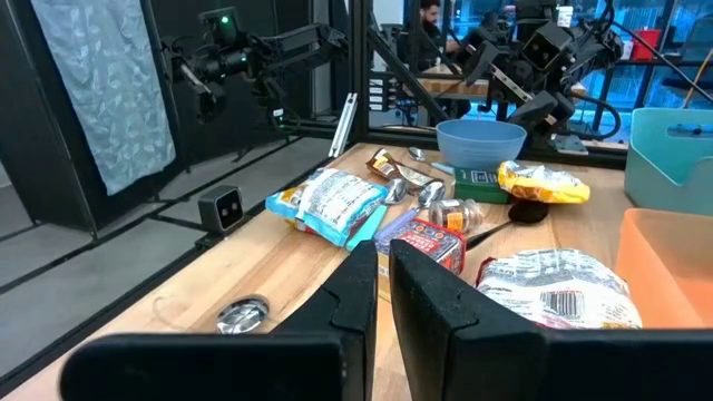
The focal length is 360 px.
**Question:** Checking: how far is the blue-white packet seen at x=334, y=201 from the spot at pixel x=710, y=237? I need it in meters. Format: JSON
**Answer:** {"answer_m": 0.372}

**Question:** Checking: how far is the spot at pixel x=31, y=195 from the spot at pixel x=274, y=218? I need it in meters. Format: JSON
**Answer:** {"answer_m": 2.581}

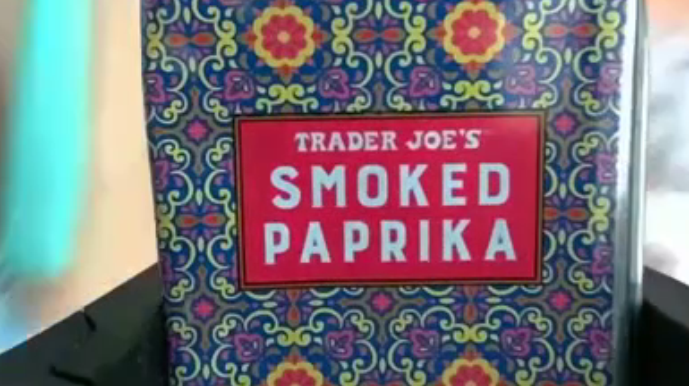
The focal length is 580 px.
**Question:** Checking: how far is the spot at pixel x=260, y=320 from the smoked paprika tin seen at x=387, y=208? I need it in meters. Format: JSON
**Answer:** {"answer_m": 0.021}

**Question:** Checking: how far is the spot at pixel x=394, y=188 from the spot at pixel x=59, y=265? I need it in meters. Format: JSON
**Answer:** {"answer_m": 0.121}

